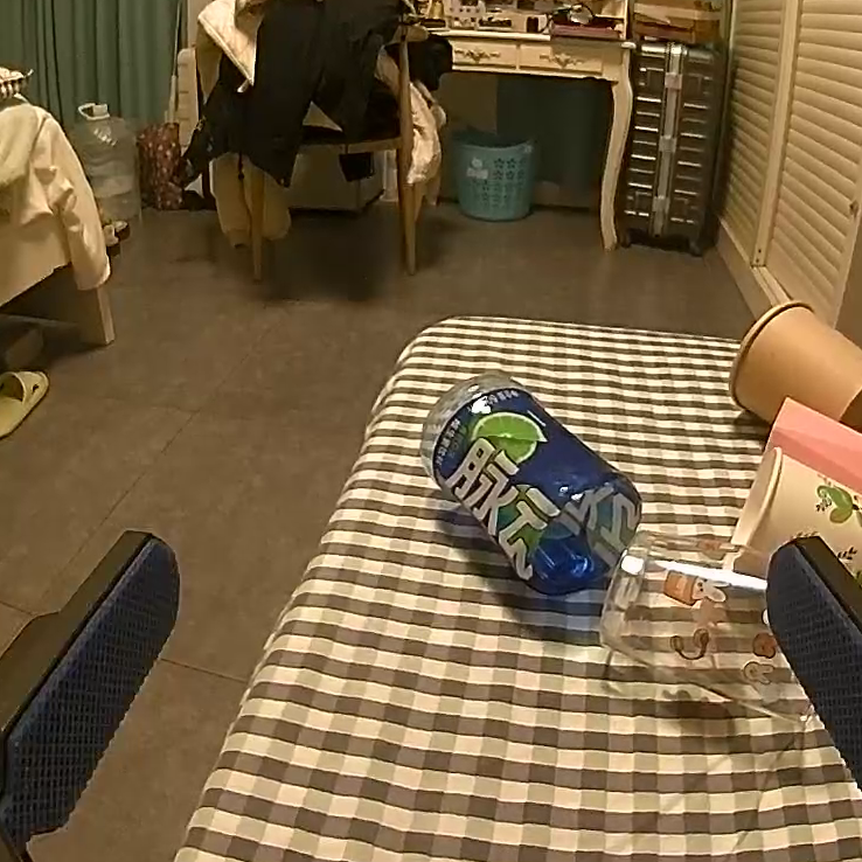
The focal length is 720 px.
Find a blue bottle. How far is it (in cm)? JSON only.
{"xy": [546, 498], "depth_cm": 29.7}
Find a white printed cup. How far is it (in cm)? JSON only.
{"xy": [792, 498], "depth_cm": 29.1}
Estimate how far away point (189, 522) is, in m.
1.070
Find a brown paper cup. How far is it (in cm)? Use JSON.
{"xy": [792, 355], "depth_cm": 42.1}
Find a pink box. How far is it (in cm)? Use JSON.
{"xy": [805, 435], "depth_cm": 34.6}
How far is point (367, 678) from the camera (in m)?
0.270
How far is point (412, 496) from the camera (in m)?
0.385
